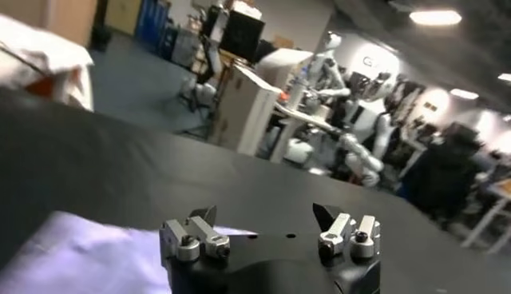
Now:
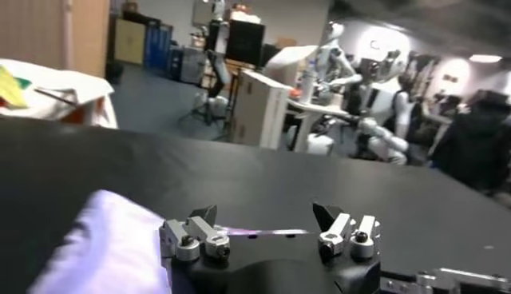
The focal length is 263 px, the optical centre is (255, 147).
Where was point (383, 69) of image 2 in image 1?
[372, 89]
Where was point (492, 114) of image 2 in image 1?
[462, 149]
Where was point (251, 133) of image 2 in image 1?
[233, 130]
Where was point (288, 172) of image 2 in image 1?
[262, 184]
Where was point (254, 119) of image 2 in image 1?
[238, 116]
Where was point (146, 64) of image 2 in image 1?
[137, 36]
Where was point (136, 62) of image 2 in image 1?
[127, 32]
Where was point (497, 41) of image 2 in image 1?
[478, 80]
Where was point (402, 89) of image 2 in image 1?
[385, 111]
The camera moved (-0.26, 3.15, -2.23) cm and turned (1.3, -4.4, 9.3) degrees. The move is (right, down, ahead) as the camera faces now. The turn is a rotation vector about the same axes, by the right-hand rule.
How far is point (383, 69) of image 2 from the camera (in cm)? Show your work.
In image 1: (372, 89)
Lens distortion: small
With the camera's turn undone = (372, 89) rotated by (-1.3, 4.4, -9.3) degrees = (385, 73)
Parallax in y = 73 - 69 = 4 px, too small to triangulate
Depth ≈ 203.2 cm
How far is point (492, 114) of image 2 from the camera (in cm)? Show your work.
In image 1: (462, 149)
Lens distortion: small
With the camera's turn undone = (462, 149) rotated by (-1.3, 4.4, -9.3) degrees = (494, 118)
Parallax in y = 118 - 114 = 4 px, too small to triangulate
Depth ≈ 231.8 cm
